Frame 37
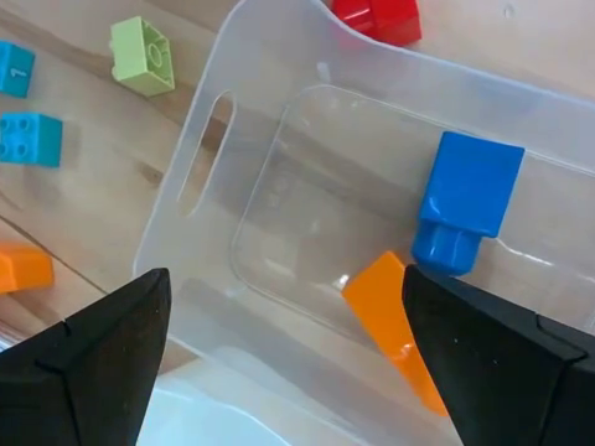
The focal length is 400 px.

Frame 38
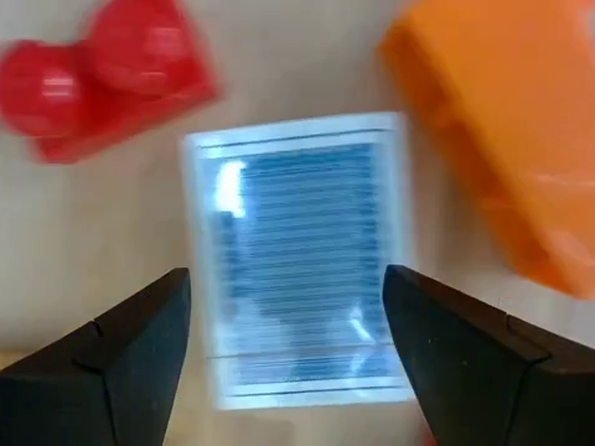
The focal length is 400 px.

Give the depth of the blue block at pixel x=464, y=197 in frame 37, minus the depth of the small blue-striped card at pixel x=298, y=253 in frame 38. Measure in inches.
1.9
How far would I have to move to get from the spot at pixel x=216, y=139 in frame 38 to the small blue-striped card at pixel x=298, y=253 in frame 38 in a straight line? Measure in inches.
1.7
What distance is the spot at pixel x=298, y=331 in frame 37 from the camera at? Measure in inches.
8.9
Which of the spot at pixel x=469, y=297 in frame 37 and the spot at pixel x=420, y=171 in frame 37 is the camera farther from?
spot at pixel x=420, y=171 in frame 37
